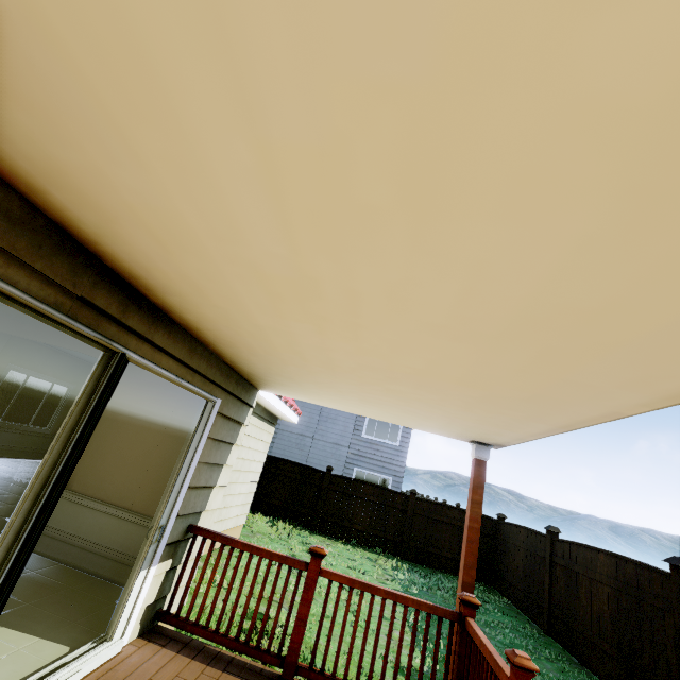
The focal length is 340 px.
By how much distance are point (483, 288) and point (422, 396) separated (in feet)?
5.57

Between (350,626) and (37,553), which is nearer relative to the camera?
(37,553)

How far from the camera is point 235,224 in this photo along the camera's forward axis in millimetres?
1263

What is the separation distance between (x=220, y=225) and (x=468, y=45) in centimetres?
98

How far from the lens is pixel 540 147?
2.37ft

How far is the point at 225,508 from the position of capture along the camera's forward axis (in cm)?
720

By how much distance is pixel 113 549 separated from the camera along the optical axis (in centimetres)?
394

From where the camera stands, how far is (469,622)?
2906 millimetres

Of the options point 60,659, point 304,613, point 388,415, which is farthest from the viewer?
point 388,415

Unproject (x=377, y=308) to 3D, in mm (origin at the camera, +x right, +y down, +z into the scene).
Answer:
(175, -146, 1581)

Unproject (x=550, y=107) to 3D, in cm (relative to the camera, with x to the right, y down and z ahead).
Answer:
(40, -44, 65)

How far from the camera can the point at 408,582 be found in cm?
879

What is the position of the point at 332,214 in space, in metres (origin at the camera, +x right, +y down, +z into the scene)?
(-0.03, -0.40, 1.08)

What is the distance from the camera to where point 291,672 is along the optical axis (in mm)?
2973

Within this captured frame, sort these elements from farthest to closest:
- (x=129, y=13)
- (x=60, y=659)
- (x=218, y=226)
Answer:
(x=60, y=659), (x=218, y=226), (x=129, y=13)

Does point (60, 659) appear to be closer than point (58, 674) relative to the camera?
No

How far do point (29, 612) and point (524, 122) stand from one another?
184 inches

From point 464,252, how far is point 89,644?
3.87 meters

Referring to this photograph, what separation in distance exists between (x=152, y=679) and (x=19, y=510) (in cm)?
181

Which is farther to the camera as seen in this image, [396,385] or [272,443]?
[272,443]

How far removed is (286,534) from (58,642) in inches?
319

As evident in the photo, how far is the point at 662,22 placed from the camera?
51 cm

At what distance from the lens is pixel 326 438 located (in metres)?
18.4
